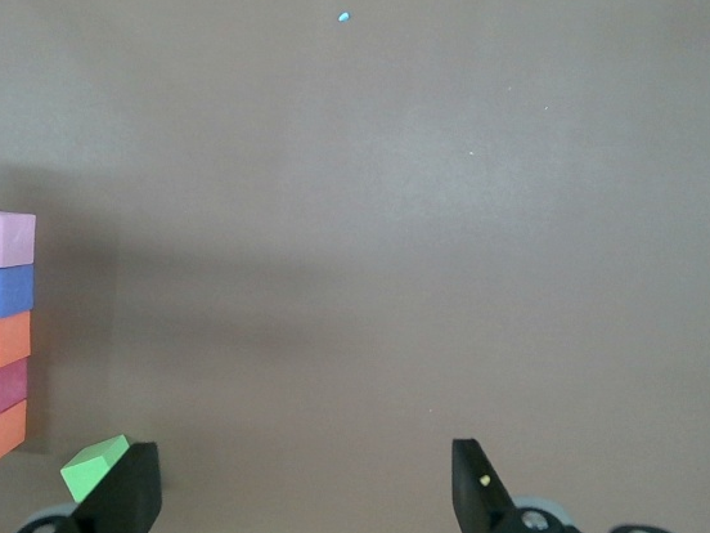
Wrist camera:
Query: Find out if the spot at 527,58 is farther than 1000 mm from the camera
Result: no
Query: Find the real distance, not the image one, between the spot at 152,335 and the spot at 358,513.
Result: 359 mm
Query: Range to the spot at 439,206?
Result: 612 mm
